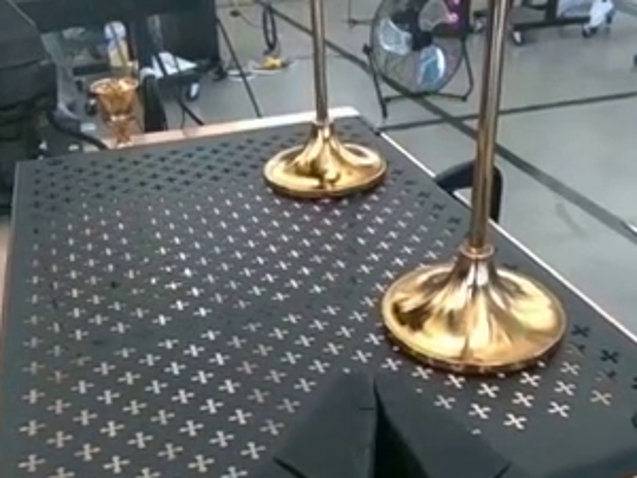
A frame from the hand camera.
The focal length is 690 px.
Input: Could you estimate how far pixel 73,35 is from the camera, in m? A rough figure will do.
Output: The camera is 1.23 m from pixel 73,35.
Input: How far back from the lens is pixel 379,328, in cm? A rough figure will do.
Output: The camera is 26 cm from pixel 379,328.
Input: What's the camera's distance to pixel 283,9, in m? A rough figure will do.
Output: Looks like 5.12 m.
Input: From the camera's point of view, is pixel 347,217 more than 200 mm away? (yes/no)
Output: Yes.
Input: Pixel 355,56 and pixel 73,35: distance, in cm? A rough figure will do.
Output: approx 299 cm
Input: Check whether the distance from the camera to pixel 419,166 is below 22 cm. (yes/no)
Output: No.
